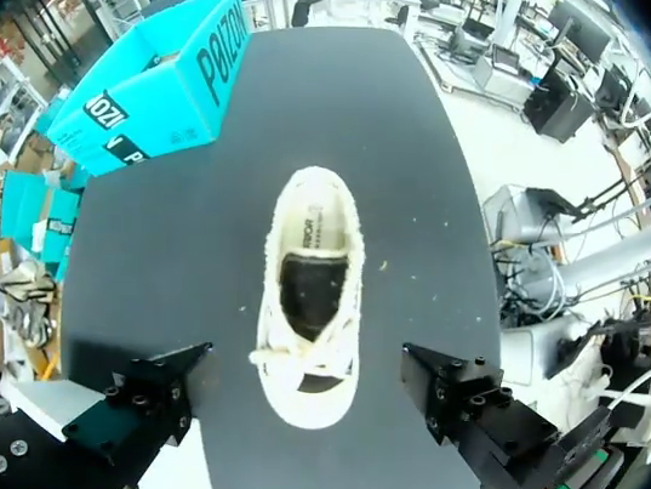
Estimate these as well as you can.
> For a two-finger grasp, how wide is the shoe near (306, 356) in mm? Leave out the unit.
71
